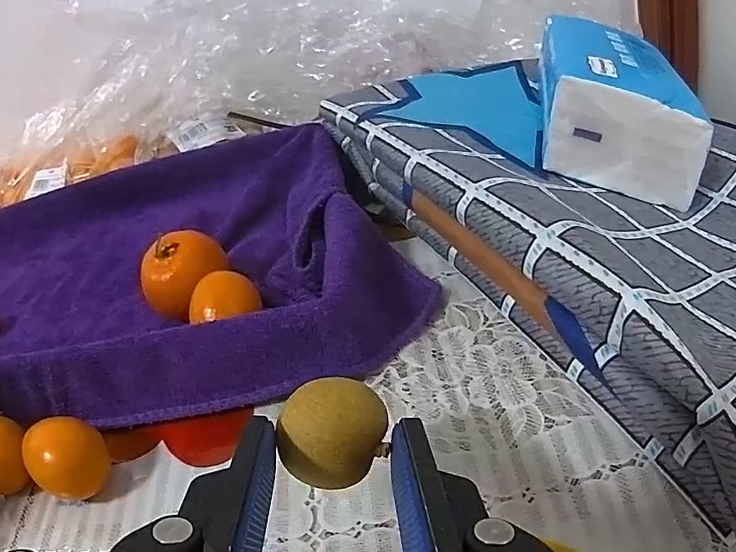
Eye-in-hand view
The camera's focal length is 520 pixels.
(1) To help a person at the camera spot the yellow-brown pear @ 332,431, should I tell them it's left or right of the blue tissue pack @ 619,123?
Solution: left
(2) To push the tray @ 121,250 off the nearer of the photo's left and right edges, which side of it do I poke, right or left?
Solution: right
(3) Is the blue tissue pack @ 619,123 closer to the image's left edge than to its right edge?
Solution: no
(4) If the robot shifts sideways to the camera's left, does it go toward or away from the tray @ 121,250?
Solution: toward
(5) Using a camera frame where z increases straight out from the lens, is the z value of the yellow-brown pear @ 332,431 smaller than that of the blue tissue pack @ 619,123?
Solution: yes
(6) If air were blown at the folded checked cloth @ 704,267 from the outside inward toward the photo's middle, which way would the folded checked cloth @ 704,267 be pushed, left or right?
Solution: left
